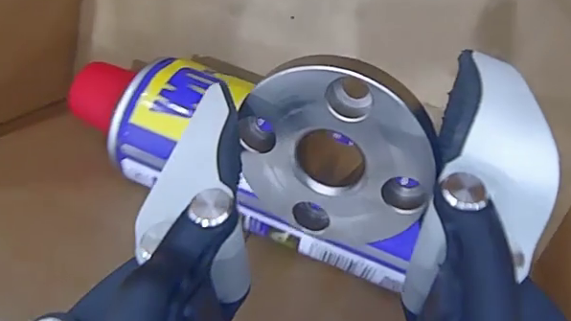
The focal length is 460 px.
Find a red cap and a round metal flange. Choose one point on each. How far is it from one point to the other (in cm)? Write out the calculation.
Red cap: at (98, 88), depth: about 22.5 cm
Round metal flange: at (336, 103), depth: about 11.6 cm
Difference across the image: about 11.5 cm
Depth difference = 22.5 - 11.6 = 10.9 cm
Straight-line distance = sqrt(difference across the image^2 + depth difference^2) = sqrt(11.5^2 + 10.9^2) = 15.8 cm
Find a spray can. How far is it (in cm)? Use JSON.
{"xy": [140, 109], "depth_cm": 20.1}
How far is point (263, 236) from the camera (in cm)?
22.0
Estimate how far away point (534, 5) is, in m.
0.204
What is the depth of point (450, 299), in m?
0.072
